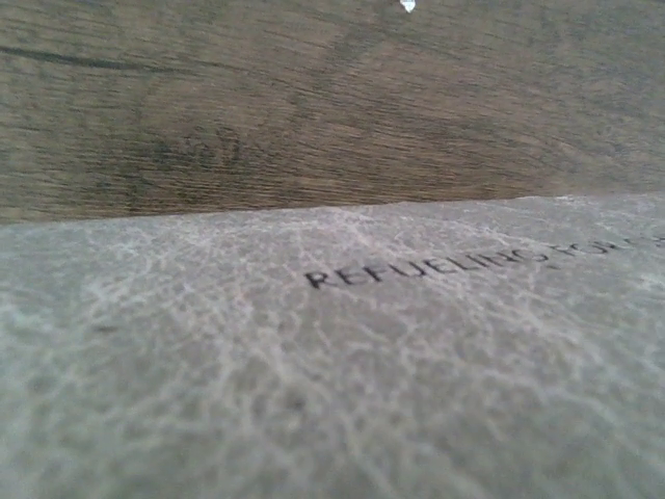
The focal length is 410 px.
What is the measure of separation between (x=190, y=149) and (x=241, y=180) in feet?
0.041

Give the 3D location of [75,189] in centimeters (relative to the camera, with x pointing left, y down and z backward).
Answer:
(5.3, -1.3, -8.1)

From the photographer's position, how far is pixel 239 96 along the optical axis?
8.8 cm

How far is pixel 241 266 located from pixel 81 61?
0.064m

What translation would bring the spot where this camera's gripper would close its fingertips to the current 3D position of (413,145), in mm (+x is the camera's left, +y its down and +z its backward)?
(-19, -62, -8)

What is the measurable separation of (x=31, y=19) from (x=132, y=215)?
3.9cm

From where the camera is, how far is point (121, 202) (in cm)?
8.4

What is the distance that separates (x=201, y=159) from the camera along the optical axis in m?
0.088

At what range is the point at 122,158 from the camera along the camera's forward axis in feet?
0.273

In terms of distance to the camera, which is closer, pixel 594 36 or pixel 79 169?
pixel 79 169

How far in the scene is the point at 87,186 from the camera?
8.2cm

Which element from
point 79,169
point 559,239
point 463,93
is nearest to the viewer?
point 559,239

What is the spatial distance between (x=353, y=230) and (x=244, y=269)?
21mm

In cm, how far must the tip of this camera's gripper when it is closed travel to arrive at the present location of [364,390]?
7.4

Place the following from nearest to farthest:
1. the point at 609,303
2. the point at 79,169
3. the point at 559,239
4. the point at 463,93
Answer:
1. the point at 609,303
2. the point at 559,239
3. the point at 79,169
4. the point at 463,93

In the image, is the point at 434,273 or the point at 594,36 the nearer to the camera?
the point at 434,273

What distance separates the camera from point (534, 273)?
0.150 ft

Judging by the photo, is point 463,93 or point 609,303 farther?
point 463,93

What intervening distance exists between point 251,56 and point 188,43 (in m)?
0.013

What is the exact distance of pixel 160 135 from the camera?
0.085 meters

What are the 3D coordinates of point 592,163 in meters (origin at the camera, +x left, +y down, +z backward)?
(-0.078, -0.027, -0.122)

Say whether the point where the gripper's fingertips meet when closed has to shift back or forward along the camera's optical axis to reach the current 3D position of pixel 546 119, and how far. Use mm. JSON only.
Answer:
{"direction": "forward", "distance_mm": 19}

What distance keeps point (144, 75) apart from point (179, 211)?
0.092 feet

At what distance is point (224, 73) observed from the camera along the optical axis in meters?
0.086

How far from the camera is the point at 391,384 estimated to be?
27 mm

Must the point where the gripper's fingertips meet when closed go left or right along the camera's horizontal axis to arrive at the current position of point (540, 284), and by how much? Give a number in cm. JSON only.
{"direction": "right", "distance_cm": 2.1}

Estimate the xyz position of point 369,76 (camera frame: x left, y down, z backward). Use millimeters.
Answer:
(-8, -42, -96)
